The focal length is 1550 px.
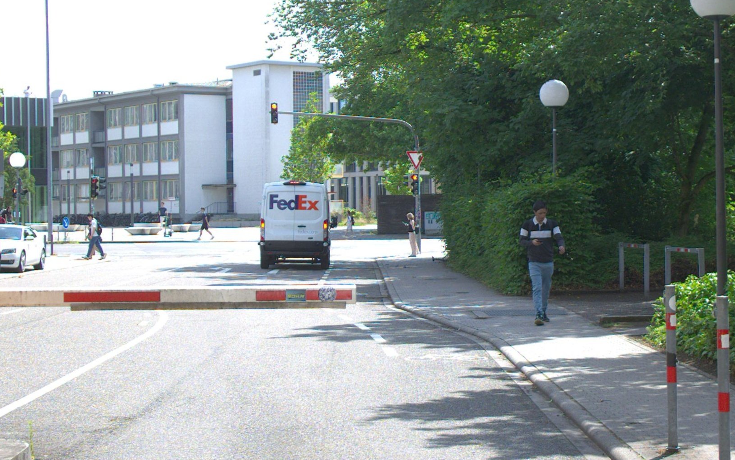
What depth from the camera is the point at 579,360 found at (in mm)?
15916

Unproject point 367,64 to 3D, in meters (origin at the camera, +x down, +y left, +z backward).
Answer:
(-4.97, -0.01, -47.06)

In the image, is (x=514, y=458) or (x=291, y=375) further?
(x=291, y=375)

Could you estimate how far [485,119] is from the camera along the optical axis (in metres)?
33.5

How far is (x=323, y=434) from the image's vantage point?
10978 millimetres

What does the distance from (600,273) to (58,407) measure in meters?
17.1

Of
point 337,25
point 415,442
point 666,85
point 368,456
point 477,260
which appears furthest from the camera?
point 337,25

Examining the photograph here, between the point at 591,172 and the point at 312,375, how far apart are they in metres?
14.8

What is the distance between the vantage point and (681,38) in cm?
2589

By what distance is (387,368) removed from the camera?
15.8 m

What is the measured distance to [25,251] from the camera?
4452cm

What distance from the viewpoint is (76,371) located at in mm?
15229

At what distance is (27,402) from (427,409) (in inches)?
129

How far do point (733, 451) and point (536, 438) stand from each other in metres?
1.59

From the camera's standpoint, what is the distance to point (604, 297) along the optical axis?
2645 centimetres

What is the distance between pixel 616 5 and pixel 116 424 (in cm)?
1649

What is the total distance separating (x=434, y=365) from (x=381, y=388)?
2.12 m

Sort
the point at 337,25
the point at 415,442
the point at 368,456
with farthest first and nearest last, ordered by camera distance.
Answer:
1. the point at 337,25
2. the point at 415,442
3. the point at 368,456

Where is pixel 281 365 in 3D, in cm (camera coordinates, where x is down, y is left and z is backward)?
(139, 89, -1601)

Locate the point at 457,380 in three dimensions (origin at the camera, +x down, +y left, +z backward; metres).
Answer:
(1.41, -0.85, -14.64)

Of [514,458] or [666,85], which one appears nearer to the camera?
[514,458]

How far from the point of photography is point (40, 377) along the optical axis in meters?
14.9

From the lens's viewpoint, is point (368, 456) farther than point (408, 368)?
No
